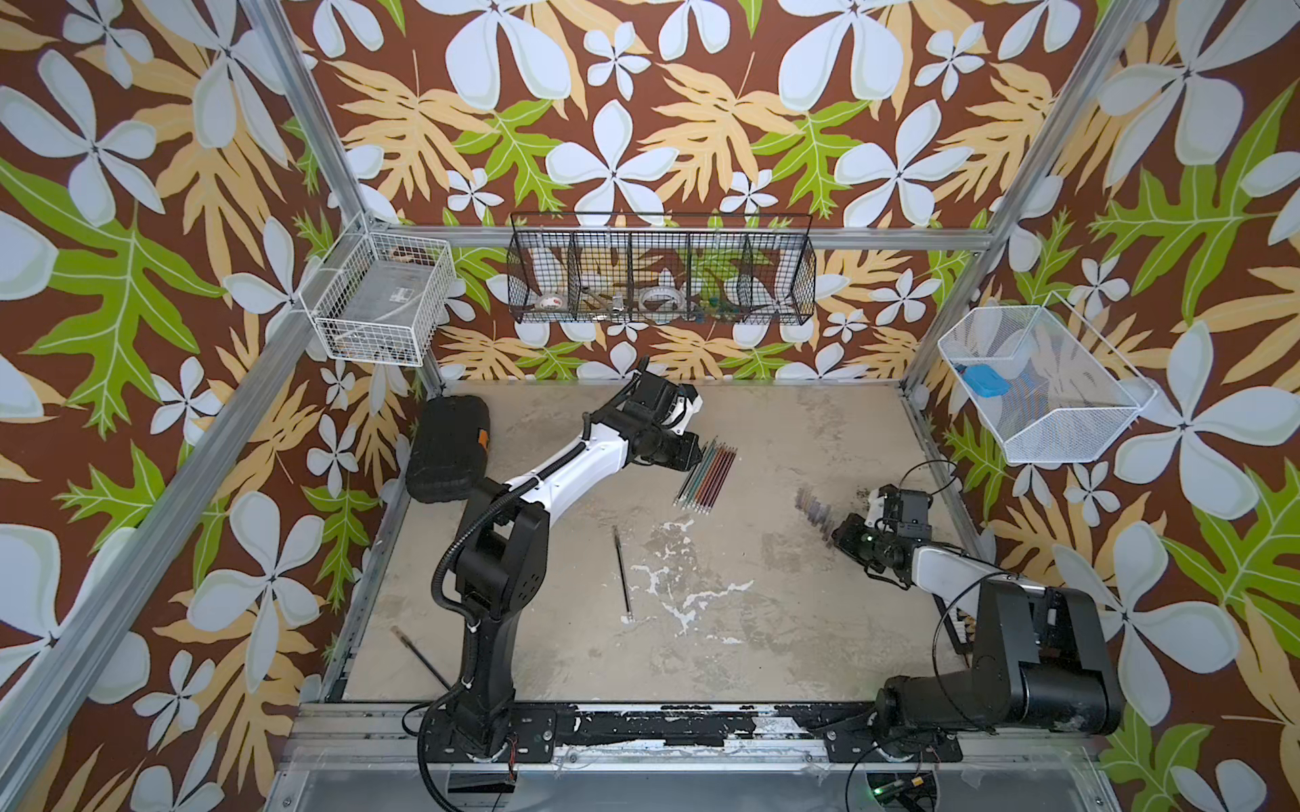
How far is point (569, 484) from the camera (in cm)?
57.2
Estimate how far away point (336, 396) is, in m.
0.88
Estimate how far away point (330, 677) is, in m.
0.86
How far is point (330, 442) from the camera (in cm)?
86.0
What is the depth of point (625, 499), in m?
1.02
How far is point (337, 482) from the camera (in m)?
0.88
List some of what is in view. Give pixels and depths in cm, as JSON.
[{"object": "black plastic tool case", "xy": [449, 453], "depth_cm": 101.9}, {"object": "thin black rod", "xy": [407, 643], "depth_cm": 84.1}, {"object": "white wire basket", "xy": [369, 316], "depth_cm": 83.0}]
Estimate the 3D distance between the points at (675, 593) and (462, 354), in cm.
75.9
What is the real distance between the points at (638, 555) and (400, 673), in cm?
44.2
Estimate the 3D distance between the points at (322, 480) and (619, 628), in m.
0.57
